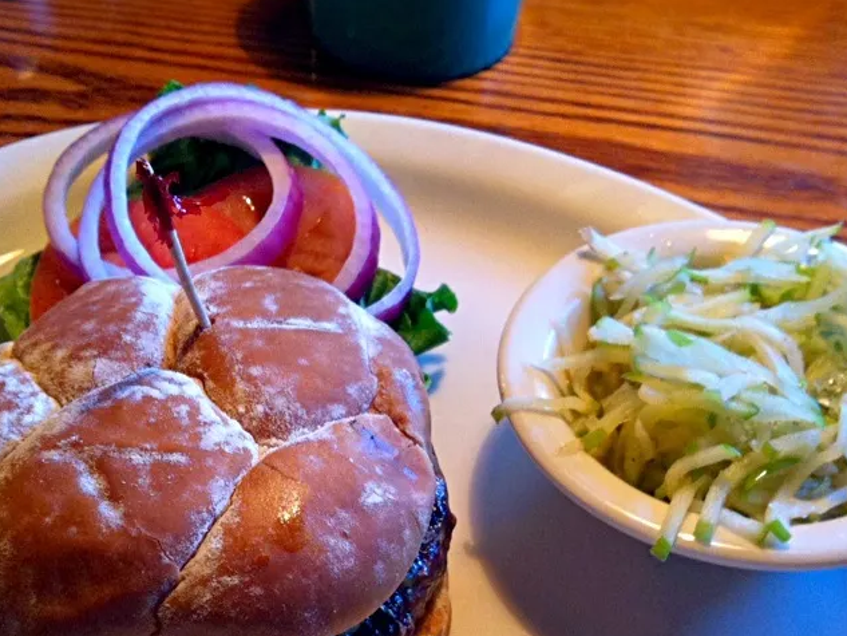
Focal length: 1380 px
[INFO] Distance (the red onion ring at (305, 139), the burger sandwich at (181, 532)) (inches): 5.8
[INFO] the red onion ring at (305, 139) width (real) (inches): 3.2
